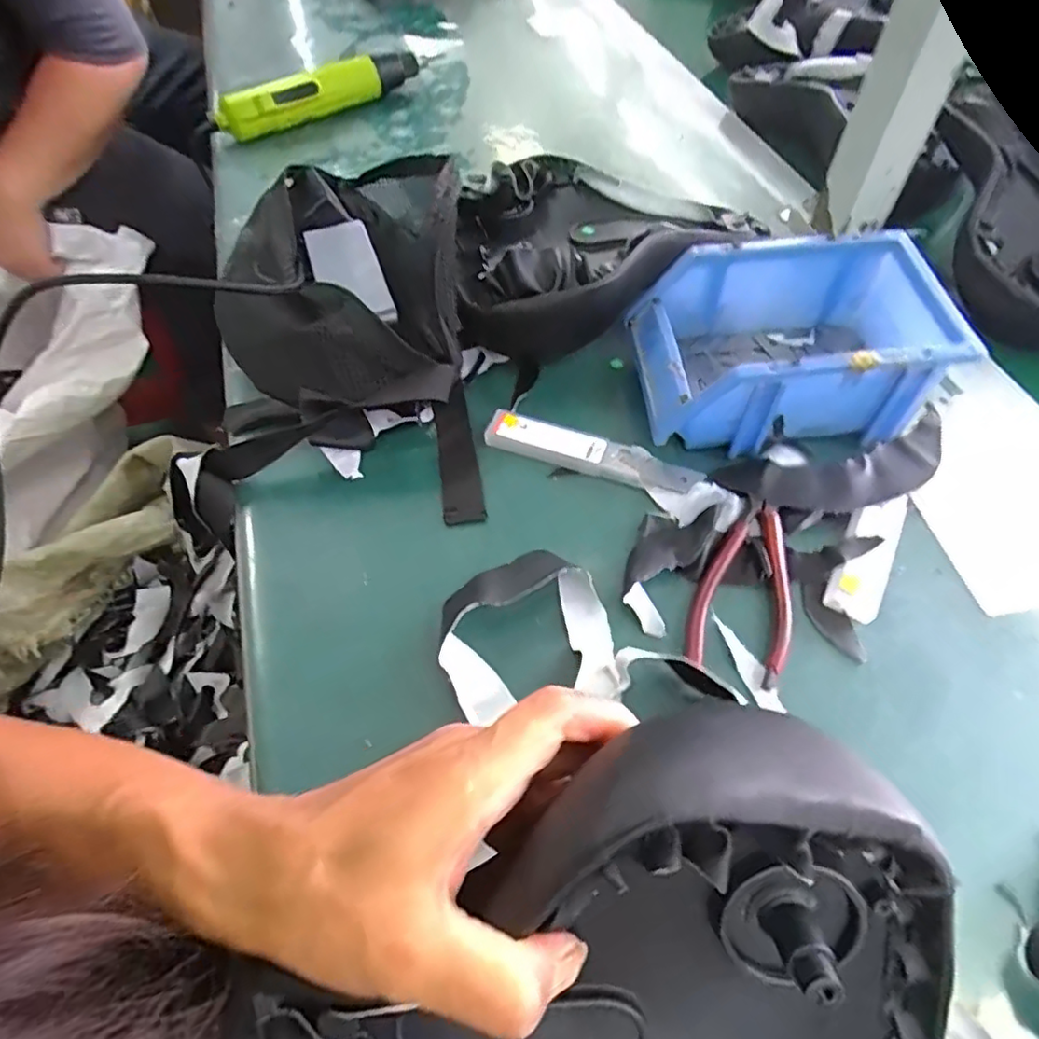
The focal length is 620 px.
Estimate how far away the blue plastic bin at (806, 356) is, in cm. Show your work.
Endpoints: (638, 379), (987, 349)
Physical span ≈ 22.6 cm
Apparent span = √((987 - 638)² + (379 - 349)²) = 350 px
Distance from the camera = focal length · physical span / apparent span = 620 · 22.6 / 350 = 40.0 cm
